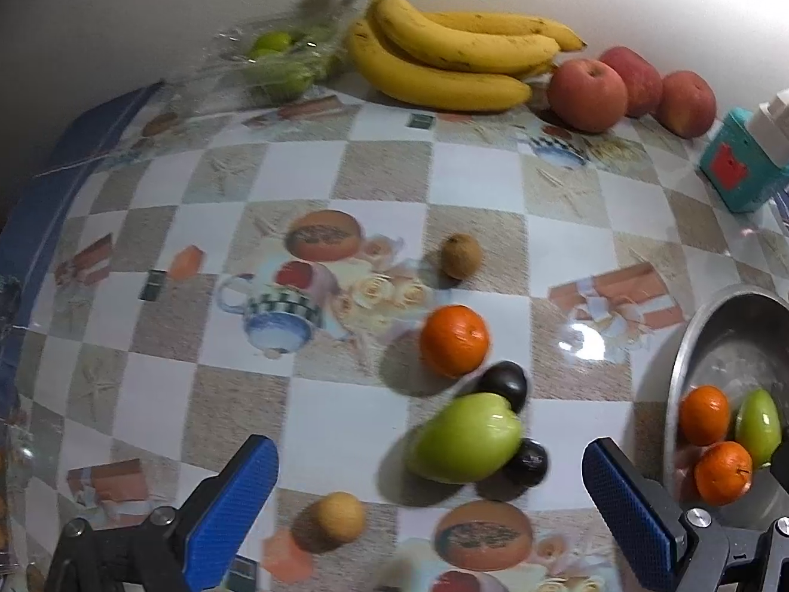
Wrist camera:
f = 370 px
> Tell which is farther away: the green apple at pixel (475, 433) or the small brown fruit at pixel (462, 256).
That's the small brown fruit.
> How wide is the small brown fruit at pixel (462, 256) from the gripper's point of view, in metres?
Something like 0.023 m.
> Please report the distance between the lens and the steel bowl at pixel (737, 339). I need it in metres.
The steel bowl at pixel (737, 339) sits about 0.205 m away.
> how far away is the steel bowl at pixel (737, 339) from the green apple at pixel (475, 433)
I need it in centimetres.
Around 22.5 cm, point to point.
